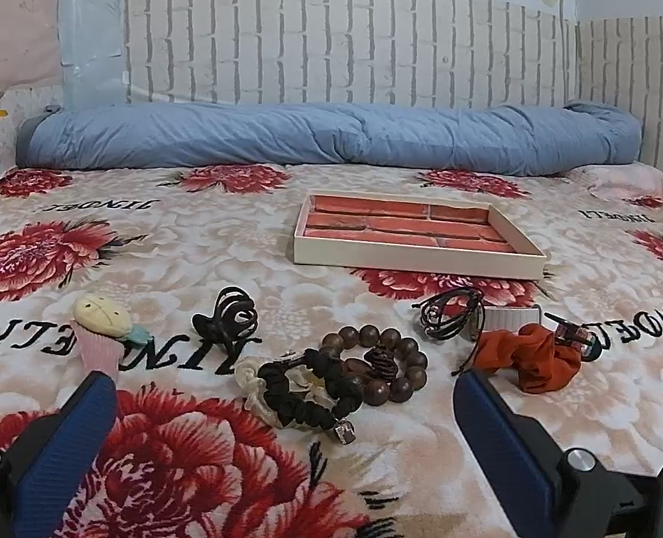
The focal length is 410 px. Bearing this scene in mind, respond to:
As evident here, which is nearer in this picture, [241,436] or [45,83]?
[241,436]

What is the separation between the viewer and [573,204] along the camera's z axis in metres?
0.877

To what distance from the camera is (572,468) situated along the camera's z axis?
0.068 metres

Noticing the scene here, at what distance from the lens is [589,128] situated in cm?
105.2

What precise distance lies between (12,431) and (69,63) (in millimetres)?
1470

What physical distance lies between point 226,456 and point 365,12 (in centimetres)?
147.4

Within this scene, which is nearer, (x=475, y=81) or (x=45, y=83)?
(x=45, y=83)

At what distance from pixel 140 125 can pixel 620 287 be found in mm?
1121

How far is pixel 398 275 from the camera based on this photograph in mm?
496

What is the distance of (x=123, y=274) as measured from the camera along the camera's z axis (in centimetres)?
44.0

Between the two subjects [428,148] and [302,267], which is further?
[428,148]

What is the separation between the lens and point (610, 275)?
51.3 cm

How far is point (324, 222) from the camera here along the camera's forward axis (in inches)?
25.16

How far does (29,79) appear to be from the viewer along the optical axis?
3.015 feet

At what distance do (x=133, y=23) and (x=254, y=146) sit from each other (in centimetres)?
78.4

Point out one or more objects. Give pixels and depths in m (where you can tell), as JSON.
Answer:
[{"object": "wooden bead bracelet", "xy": [380, 365]}, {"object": "rolled blue quilt", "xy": [330, 135], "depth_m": 1.027}, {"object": "black cord", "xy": [449, 311]}, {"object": "cupcake-shaped clip", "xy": [101, 332], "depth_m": 0.294}, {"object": "floral blanket", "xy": [217, 534], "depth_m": 0.175}, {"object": "black scrunchie", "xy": [307, 395], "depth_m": 0.273}]

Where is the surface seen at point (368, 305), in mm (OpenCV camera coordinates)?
(39, 37, 427)

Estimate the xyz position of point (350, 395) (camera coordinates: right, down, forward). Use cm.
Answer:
(1.4, 8.6, 27.0)
